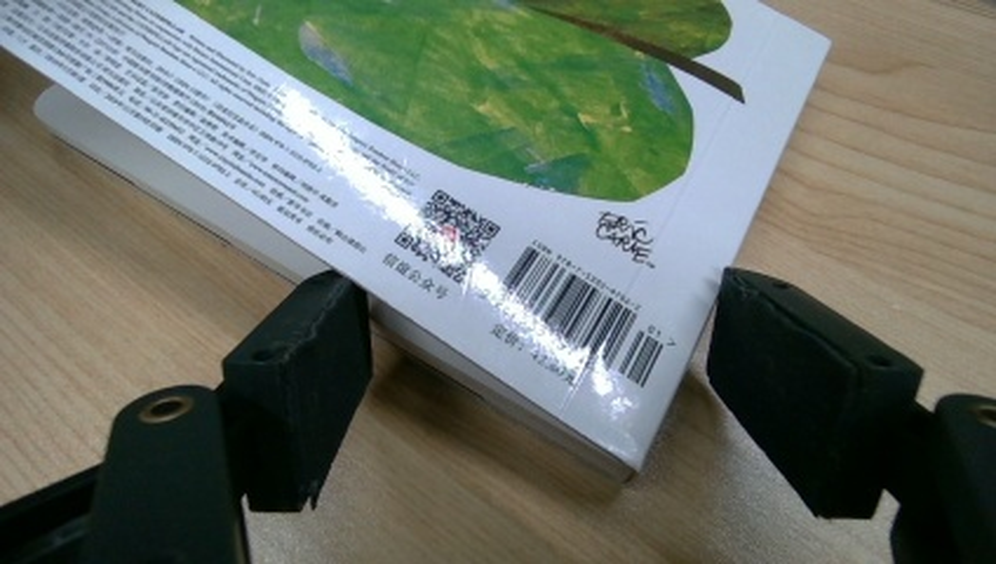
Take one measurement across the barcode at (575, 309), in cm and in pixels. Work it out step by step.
Actual size: about 3.2 cm
Edge pixels: (512, 267), (655, 362)
Size in the image = sqrt((655 - 512)^2 + (362 - 267)^2) = 172 px
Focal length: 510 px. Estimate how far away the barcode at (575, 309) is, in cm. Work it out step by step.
Distance from the camera = focal length * actual size / size in the image = 510 * 3.2 / 172 = 9.5 cm
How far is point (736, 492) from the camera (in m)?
0.095
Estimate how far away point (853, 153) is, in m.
0.136
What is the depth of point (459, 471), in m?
0.098
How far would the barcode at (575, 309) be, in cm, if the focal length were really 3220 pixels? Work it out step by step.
Distance from the camera = focal length * actual size / size in the image = 3220 * 3.2 / 172 = 59.9 cm
